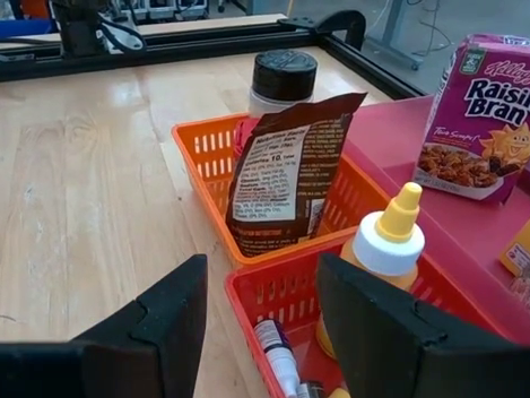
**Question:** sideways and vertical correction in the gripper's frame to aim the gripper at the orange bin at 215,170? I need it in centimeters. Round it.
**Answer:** The in-plane displacement from the gripper axis to the orange bin at 215,170 amounts to 2 cm to the left and 3 cm down.

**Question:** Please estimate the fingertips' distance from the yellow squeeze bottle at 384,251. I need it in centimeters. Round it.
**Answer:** 7 cm.

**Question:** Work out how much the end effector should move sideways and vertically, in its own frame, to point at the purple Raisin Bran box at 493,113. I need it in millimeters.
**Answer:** Shift 187 mm to the right and 25 mm up.

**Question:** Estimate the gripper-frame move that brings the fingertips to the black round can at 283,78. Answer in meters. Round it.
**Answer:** The fingertips will meet the black round can at 283,78 after a gripper-frame move of 0.03 m to the right, 0.05 m up and 0.16 m forward.

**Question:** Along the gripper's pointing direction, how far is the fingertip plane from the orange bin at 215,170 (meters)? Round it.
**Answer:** Roughly 0.22 m ahead of the tips.

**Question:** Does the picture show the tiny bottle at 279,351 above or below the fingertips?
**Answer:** The tiny bottle at 279,351 appears below the fingertips in the picture.

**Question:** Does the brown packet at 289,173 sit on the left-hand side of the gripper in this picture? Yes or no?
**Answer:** No.

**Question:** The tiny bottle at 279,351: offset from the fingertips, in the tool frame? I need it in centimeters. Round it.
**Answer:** Measured from the fingertips in the gripper's frame, the tiny bottle at 279,351 lies 2 cm to the right, 8 cm down and 6 cm forward.

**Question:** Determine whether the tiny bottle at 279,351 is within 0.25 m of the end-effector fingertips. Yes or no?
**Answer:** Yes.

